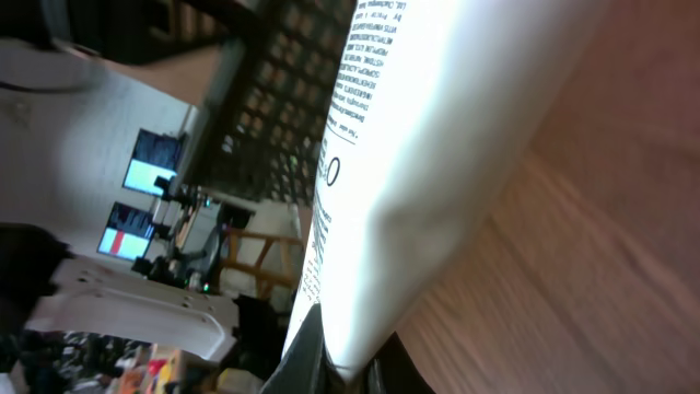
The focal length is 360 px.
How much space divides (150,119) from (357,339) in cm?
381.0

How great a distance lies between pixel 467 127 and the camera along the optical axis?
6.1 cm

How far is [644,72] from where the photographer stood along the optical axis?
0.940 ft

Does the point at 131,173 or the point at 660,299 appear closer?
the point at 660,299

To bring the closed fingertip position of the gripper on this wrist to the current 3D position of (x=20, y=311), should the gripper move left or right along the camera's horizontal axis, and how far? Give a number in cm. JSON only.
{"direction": "left", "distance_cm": 30.1}

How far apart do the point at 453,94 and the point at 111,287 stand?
1.398 ft

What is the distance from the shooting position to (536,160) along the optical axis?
1.130 ft

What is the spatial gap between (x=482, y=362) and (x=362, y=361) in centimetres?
30.8

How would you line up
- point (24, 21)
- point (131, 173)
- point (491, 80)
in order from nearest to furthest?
point (491, 80) < point (24, 21) < point (131, 173)

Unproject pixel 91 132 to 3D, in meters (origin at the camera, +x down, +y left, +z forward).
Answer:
(-0.567, 2.321, 3.195)

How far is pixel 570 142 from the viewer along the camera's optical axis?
12.64 inches

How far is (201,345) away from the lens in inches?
16.70

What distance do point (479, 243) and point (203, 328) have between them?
0.331 metres

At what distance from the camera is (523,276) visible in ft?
1.044

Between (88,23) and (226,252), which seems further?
(226,252)

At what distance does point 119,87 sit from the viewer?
322.1 cm

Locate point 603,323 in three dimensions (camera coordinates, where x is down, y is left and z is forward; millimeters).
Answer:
(93, -186, 255)

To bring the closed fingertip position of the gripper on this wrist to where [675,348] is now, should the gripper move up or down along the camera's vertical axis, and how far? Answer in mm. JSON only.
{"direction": "down", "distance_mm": 61}

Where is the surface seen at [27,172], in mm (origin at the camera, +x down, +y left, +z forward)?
(-204, 2827, 3114)

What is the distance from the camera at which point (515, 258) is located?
1.082 ft

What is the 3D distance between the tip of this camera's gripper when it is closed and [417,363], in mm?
339

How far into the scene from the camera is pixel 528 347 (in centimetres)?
29.4

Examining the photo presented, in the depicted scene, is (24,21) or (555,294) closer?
(24,21)

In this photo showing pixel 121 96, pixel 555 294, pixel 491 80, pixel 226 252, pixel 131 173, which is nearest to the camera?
pixel 491 80

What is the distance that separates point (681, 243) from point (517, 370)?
15.2 centimetres

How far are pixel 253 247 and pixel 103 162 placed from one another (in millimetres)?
1886

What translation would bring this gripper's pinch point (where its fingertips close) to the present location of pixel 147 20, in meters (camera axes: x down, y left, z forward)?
(-0.144, 0.124, 0.125)
